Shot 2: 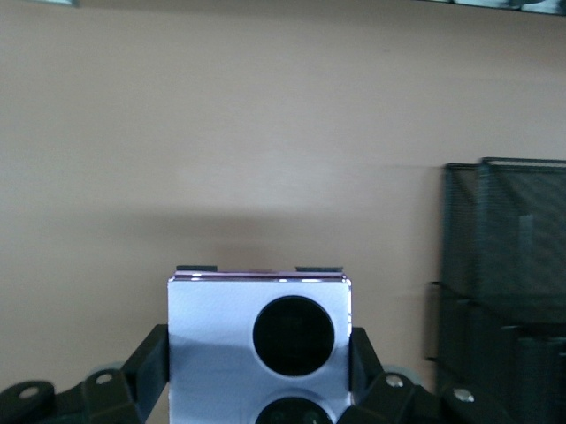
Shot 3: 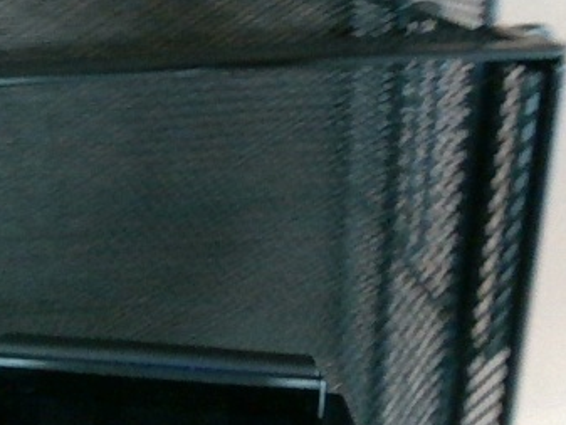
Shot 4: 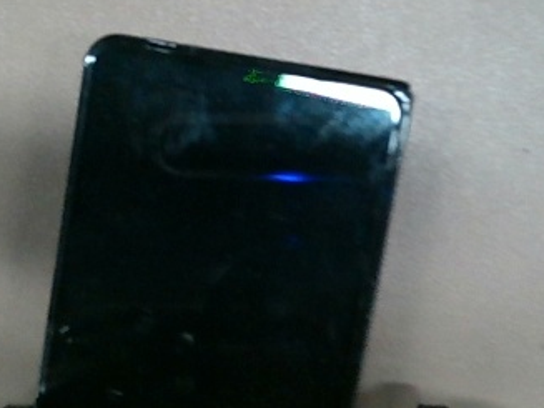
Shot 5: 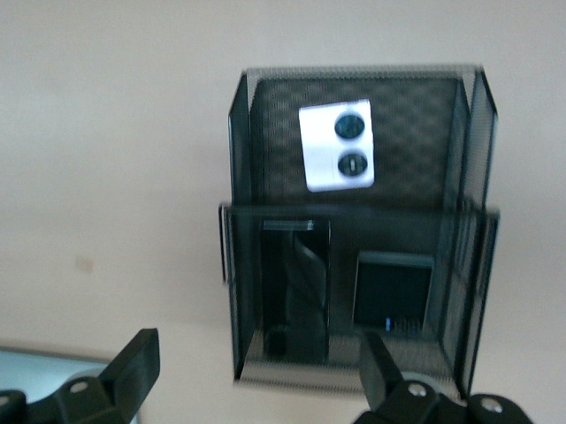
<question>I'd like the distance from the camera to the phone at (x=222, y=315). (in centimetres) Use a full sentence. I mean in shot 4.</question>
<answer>The distance from the camera to the phone at (x=222, y=315) is 13.9 centimetres.</answer>
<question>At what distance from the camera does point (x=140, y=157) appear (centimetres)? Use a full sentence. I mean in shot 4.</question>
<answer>The camera is separated from point (x=140, y=157) by 13.6 centimetres.</answer>
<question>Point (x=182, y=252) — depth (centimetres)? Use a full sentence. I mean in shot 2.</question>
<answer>In camera coordinates, point (x=182, y=252) has a depth of 36.5 centimetres.</answer>
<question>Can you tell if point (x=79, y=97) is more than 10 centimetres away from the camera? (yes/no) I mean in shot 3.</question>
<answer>Yes</answer>
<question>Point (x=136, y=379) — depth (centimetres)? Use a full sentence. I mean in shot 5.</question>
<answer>The distance from the camera to point (x=136, y=379) is 12.7 centimetres.</answer>
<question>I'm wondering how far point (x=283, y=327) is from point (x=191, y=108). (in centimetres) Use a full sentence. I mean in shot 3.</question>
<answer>From point (x=191, y=108) to point (x=283, y=327) it is 11.9 centimetres.</answer>
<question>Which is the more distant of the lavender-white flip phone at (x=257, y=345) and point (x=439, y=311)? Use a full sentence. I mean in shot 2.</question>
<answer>For the lavender-white flip phone at (x=257, y=345) versus point (x=439, y=311), the deeper object is point (x=439, y=311).</answer>
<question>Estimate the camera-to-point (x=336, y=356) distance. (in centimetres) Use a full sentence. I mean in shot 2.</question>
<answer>Relative to the camera, point (x=336, y=356) sits at a depth of 13.6 centimetres.</answer>
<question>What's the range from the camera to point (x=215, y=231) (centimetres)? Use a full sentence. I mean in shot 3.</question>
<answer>The distance from the camera to point (x=215, y=231) is 30.1 centimetres.</answer>
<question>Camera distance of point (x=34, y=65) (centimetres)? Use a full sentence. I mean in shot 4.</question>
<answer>The estimated depth of point (x=34, y=65) from the camera is 14.9 centimetres.</answer>
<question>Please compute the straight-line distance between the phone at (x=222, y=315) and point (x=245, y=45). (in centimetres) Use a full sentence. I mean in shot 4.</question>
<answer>Point (x=245, y=45) lies at a distance from the phone at (x=222, y=315) of about 6.2 centimetres.</answer>
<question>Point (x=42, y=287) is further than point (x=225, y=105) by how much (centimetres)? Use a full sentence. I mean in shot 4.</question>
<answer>From the camera, point (x=42, y=287) is more distant than point (x=225, y=105) by 2.3 centimetres.</answer>
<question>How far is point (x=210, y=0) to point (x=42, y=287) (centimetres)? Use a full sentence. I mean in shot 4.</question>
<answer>Going straight from point (x=210, y=0) to point (x=42, y=287) covers 7.9 centimetres.</answer>
